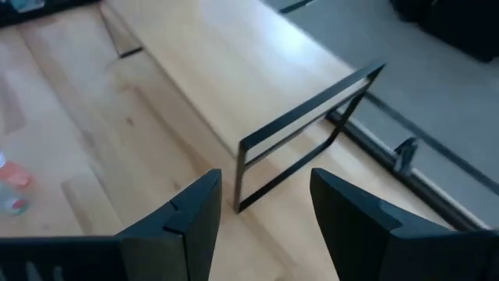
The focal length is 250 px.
Operator: What is the separation between the fingertips and the bottle at <14, 176>?
Robot: About 0.397 m
